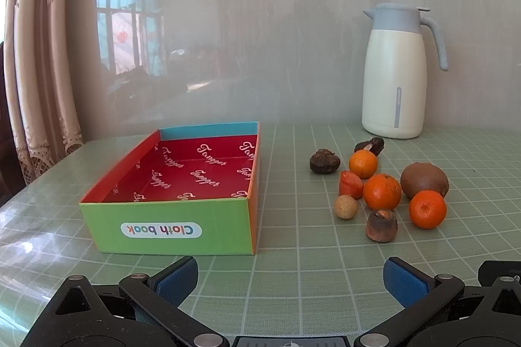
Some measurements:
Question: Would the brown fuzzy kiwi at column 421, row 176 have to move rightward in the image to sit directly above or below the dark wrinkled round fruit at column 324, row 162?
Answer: no

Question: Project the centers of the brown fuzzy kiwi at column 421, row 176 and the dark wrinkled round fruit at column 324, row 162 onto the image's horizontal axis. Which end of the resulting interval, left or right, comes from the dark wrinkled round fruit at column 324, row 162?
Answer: left

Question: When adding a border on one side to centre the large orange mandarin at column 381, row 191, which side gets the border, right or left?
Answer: right

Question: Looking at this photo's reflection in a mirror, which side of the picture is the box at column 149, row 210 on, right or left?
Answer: right

